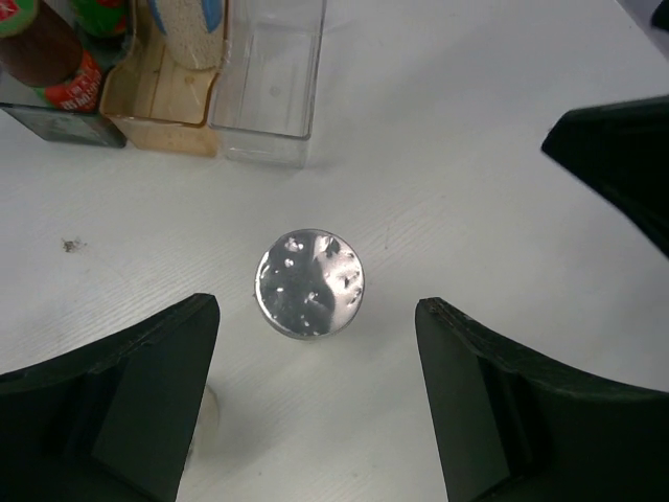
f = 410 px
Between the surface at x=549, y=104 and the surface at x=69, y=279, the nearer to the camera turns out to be the surface at x=69, y=279.
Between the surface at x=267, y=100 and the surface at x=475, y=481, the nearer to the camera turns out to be the surface at x=475, y=481.
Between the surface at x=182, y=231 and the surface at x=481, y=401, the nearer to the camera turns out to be the surface at x=481, y=401.
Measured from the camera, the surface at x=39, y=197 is 34.9cm away.
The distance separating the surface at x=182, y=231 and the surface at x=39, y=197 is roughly 12.7cm.
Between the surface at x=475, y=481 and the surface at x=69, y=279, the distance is 35.3cm.
